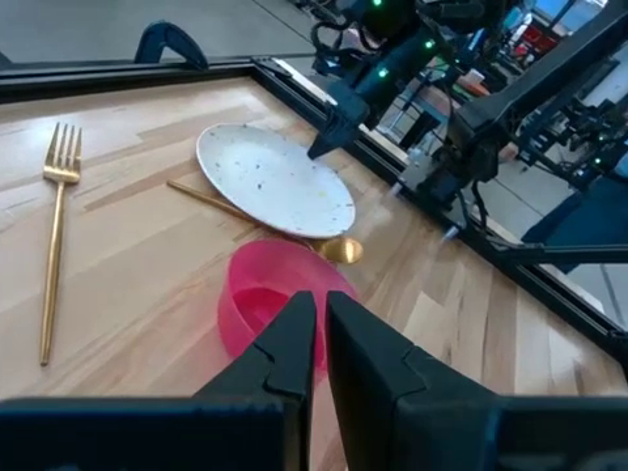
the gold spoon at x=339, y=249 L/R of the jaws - right
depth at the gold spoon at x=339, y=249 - 453 millimetres
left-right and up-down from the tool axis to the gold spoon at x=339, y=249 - 43 millimetres to the right, 109 millimetres down
